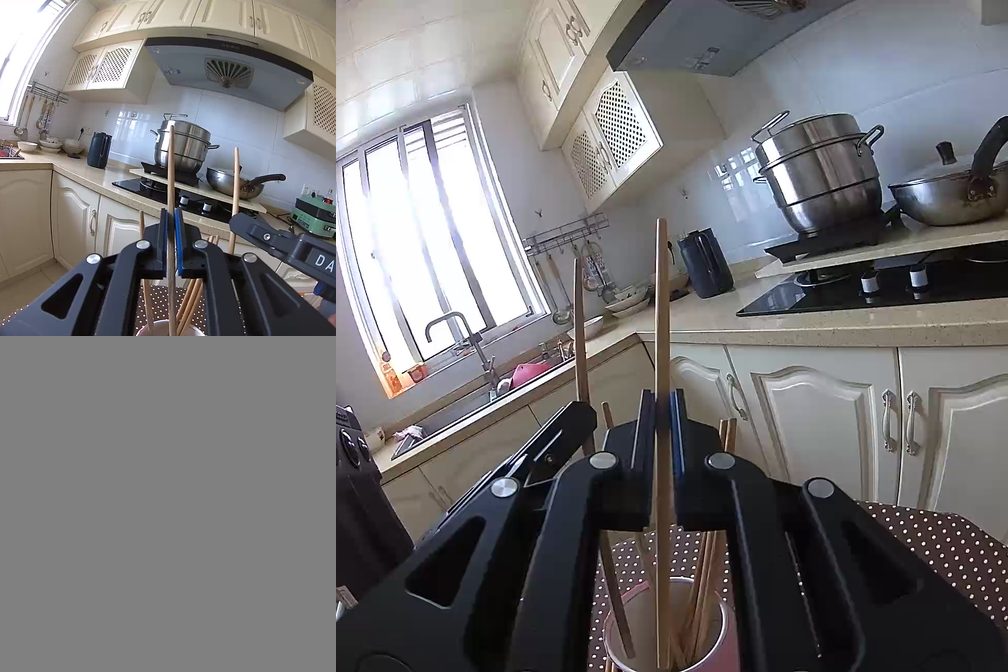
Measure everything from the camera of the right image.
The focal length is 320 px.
The surface at x=636, y=198 appears at a camera distance of 156.6 cm.
The surface at x=413, y=238 appears at a camera distance of 112.9 cm.
The surface at x=431, y=172 appears at a camera distance of 114.0 cm.
